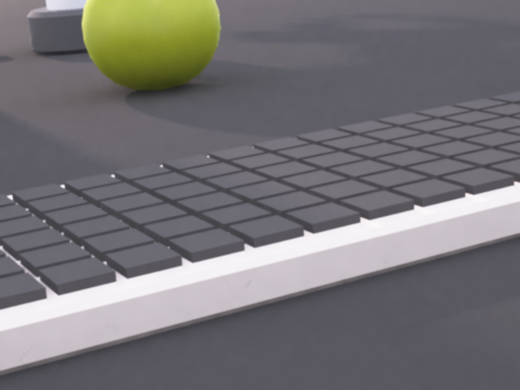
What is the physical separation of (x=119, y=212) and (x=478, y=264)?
0.112 meters

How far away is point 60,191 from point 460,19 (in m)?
0.583

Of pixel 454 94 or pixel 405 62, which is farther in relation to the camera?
pixel 405 62

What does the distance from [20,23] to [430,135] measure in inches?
34.49

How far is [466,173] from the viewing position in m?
0.364

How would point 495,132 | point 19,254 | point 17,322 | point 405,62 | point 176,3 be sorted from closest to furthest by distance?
1. point 17,322
2. point 19,254
3. point 495,132
4. point 176,3
5. point 405,62

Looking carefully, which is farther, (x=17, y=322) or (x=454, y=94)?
(x=454, y=94)

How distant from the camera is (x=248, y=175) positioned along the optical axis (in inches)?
15.31

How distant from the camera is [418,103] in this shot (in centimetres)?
57.8

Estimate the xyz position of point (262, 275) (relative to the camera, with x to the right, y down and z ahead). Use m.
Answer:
(0.001, 0.022, 0.309)

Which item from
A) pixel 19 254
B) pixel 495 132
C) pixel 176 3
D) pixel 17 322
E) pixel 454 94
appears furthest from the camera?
pixel 176 3

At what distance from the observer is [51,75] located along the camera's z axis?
0.806 m

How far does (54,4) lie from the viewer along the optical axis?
920 millimetres

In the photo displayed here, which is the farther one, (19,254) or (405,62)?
(405,62)

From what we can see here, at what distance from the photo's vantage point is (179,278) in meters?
0.299

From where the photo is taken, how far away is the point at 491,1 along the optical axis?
1.018m

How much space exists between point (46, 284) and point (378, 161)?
5.50 inches

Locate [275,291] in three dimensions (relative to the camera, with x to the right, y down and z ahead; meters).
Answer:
(0.004, 0.026, 0.311)

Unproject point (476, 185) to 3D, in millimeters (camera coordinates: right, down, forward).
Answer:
(66, -3, 349)

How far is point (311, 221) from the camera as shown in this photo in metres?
0.327

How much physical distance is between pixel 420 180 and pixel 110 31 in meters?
0.337

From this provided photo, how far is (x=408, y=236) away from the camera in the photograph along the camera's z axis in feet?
1.080

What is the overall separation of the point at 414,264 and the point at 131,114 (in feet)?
1.043
